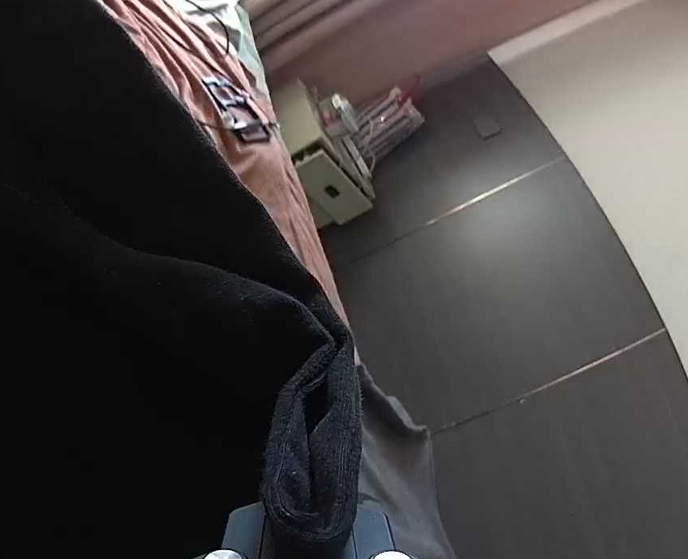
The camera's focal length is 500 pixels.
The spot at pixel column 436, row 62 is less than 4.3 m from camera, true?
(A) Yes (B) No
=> A
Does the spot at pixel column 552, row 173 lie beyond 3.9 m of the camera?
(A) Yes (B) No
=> B
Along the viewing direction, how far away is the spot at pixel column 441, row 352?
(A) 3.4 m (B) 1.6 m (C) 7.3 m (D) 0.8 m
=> B
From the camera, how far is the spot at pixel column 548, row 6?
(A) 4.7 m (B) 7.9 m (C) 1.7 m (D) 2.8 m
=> C
